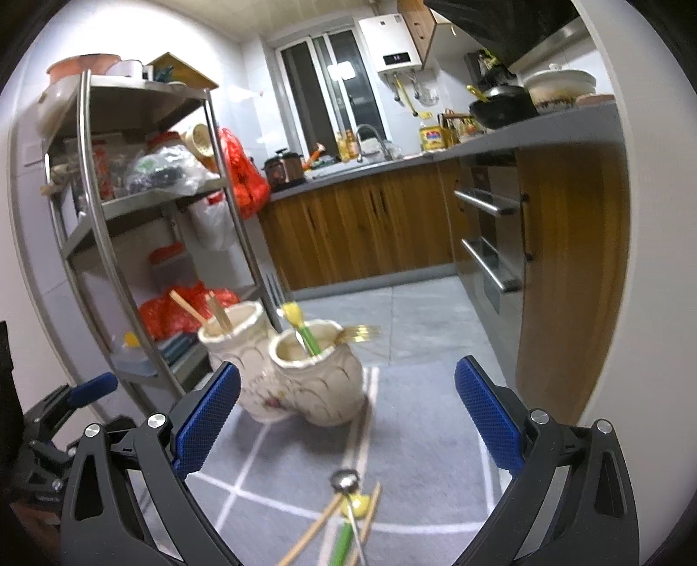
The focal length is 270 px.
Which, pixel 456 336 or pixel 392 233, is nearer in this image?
pixel 456 336

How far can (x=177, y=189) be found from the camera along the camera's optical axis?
58.6cm

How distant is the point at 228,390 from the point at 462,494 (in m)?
0.20

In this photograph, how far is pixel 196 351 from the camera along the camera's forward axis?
62.5cm

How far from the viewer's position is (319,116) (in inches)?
76.77

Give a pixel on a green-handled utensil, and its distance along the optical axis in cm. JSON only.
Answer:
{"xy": [305, 333], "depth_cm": 29.3}

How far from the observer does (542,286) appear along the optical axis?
1.476 ft

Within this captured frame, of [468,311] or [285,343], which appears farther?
[468,311]

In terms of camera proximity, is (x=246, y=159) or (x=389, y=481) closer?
(x=389, y=481)

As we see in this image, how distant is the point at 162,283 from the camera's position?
2.678 ft

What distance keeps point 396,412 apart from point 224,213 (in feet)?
3.53

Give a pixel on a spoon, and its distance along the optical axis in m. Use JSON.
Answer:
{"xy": [346, 481], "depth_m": 0.198}

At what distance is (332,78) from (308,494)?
8.344ft

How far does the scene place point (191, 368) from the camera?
590 mm

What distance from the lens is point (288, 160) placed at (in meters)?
1.64

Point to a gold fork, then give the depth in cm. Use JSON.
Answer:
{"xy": [360, 333], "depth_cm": 26.2}

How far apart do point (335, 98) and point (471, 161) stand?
66.29 inches

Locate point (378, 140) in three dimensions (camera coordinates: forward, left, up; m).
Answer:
(1.802, -0.217, 1.114)

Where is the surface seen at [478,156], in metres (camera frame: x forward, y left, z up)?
(0.698, -0.402, 0.411)

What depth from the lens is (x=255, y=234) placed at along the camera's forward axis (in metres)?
1.66
